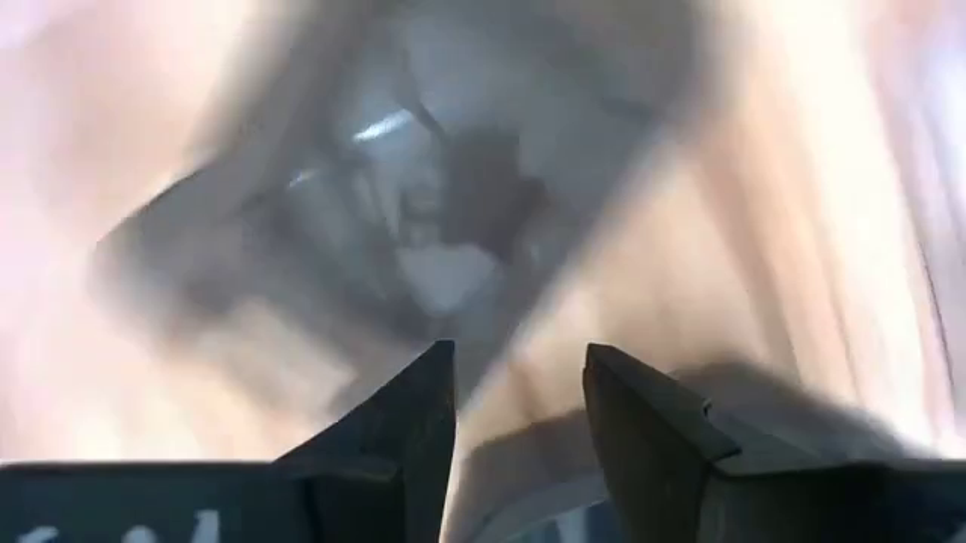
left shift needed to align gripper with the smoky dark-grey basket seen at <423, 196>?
yep
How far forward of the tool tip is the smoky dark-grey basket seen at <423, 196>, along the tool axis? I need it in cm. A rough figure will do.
15
